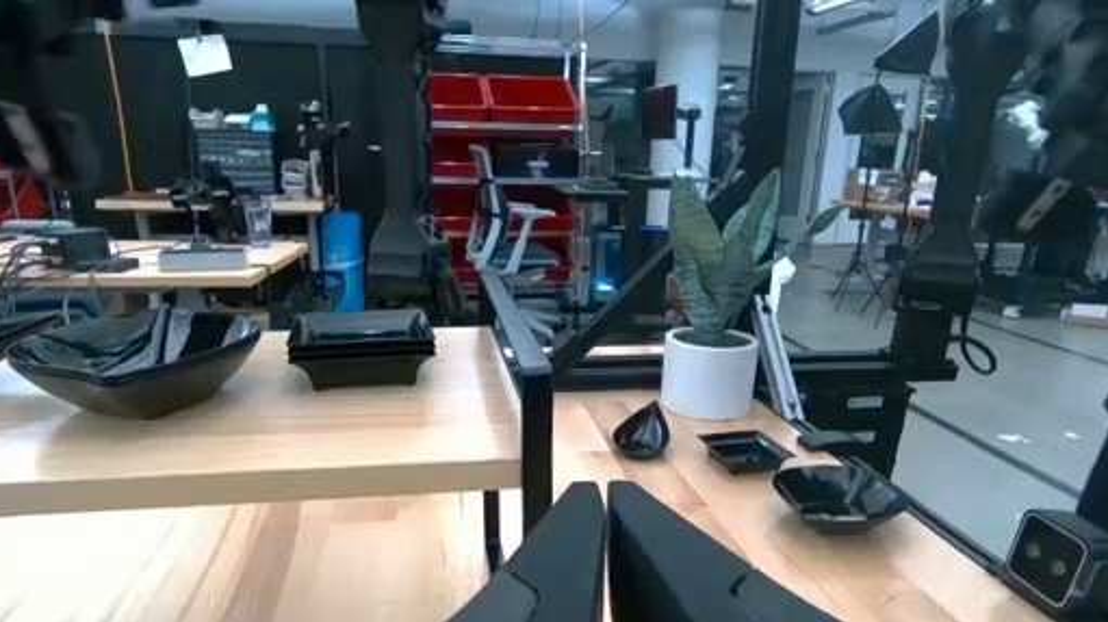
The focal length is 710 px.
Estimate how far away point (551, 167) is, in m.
3.547
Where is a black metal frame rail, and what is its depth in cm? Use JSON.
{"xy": [501, 317], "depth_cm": 29.1}
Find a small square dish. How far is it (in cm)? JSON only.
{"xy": [746, 454], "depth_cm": 60.0}
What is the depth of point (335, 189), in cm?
362.3
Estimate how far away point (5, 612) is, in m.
0.399
